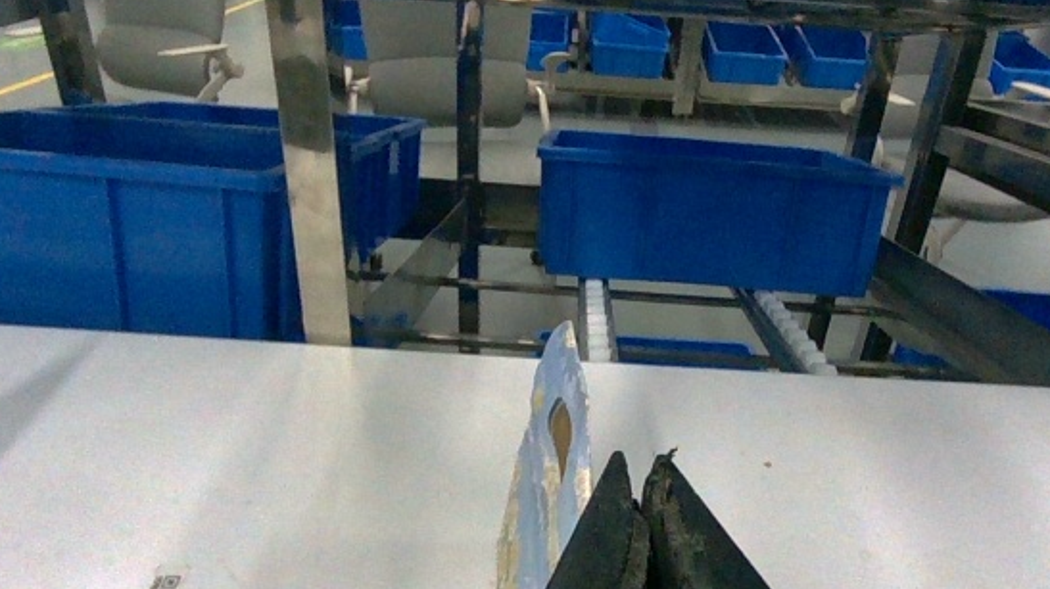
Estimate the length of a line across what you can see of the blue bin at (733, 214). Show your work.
True span ≈ 42.3 cm
Edge pixels: (540, 201), (879, 225)
Apparent span = √((879 − 540)² + (225 − 201)²) = 340 px
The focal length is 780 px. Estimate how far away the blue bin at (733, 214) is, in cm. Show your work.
Distance = focal length × true span ÷ apparent span = 780 × 42.3 ÷ 340 = 97.0 cm
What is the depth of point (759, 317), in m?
0.982
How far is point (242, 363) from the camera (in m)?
0.594
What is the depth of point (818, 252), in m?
0.973
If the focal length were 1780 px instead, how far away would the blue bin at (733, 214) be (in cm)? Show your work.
Distance = focal length × true span ÷ apparent span = 1780 × 42.3 ÷ 340 = 221.5 cm
